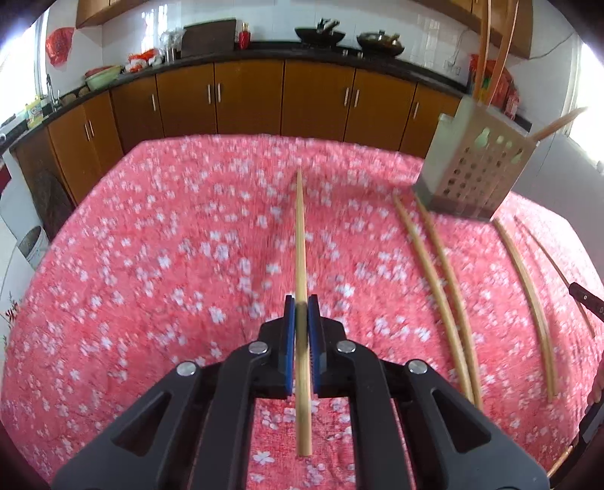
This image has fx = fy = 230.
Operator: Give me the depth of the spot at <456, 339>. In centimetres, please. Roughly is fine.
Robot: Roughly 13 centimetres from the viewpoint.
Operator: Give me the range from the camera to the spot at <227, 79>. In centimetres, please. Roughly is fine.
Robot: About 96 centimetres.
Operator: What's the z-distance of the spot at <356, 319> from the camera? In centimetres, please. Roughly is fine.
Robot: Around 15 centimetres.
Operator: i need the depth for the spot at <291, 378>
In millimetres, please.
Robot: Maybe 71 millimetres.
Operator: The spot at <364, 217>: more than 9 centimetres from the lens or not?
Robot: Yes.
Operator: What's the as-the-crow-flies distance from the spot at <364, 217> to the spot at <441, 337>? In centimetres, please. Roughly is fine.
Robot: 13 centimetres
